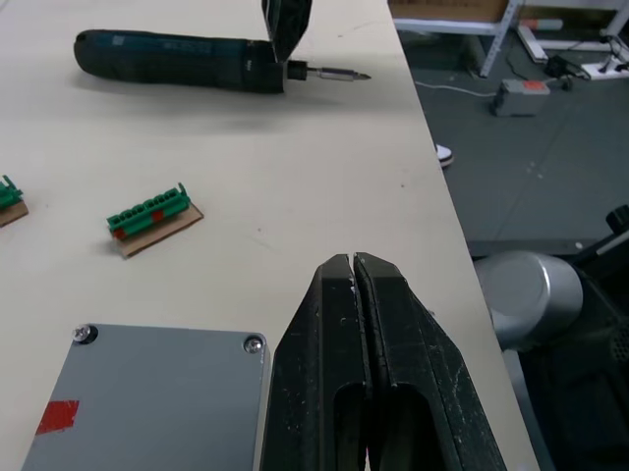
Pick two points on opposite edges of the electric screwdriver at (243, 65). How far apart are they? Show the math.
True size: about 23.0 cm
Edge pixels: (75, 53), (363, 74)
Apparent size = sqrt((363 - 75)^2 + (74 - 53)^2) = 289 px
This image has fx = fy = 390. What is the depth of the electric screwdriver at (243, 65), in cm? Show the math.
Depth = focal length * true size / apparent size = 390 * 23.0 / 289 = 31.0 cm
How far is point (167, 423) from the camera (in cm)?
12.4
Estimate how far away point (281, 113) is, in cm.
31.1
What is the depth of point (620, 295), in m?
0.333
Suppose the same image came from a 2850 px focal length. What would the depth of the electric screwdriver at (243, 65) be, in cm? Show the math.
Depth = focal length * true size / apparent size = 2850 * 23.0 / 289 = 226.8 cm
